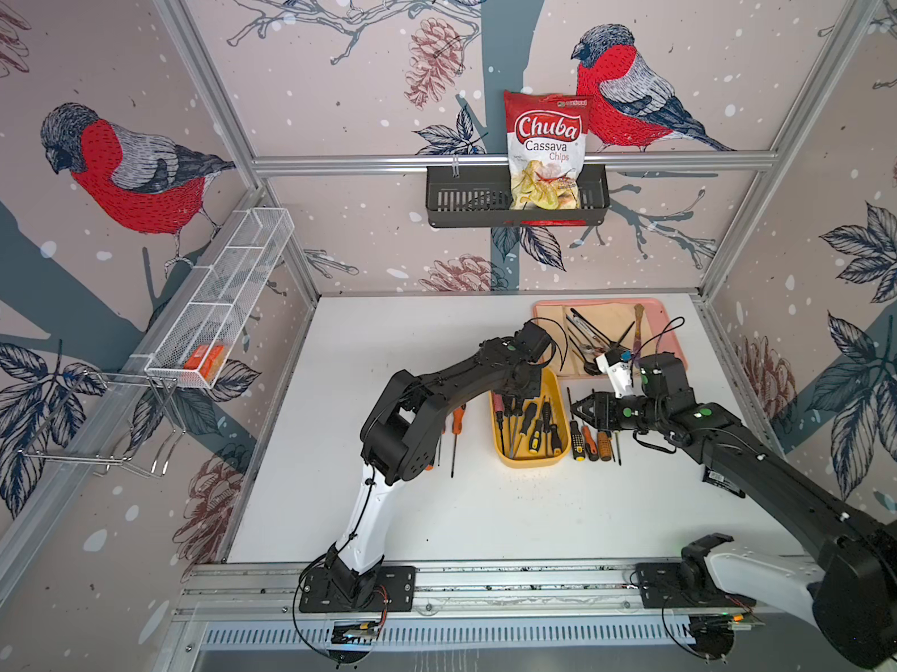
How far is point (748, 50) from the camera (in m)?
0.808
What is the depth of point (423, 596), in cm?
74.8
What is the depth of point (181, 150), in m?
0.770
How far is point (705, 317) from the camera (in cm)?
119.9
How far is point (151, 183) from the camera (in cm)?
71.1
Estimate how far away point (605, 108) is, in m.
0.896
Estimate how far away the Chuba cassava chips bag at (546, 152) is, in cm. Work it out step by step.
Actual size ≈ 23.6 cm
Edge pixels: (546, 92), (546, 211)
Size in pixels = 211 - 92 = 119 px
Focal length ≈ 410 px
Distance = focal length × actual size / size in pixels = 410 × 23.6 / 119 = 81.3 cm
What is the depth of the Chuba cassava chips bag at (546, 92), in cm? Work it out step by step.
Actual size ≈ 17.5 cm
Edge pixels: (504, 90), (589, 95)
Size in pixels = √((589 - 504)² + (95 - 90)²) = 85 px
Distance = focal length × actual size / size in pixels = 410 × 17.5 / 85 = 84.4 cm
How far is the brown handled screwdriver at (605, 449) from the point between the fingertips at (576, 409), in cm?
15.8
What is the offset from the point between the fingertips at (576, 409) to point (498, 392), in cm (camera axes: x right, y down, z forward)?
-15.3, -2.1, 7.5
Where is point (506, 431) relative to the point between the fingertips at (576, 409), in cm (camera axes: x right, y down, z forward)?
-13.5, 7.5, 12.5
